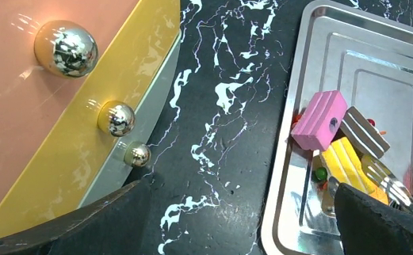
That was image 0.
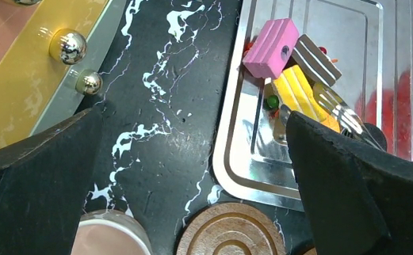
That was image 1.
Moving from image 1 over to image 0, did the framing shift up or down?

Up

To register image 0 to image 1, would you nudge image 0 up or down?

Up

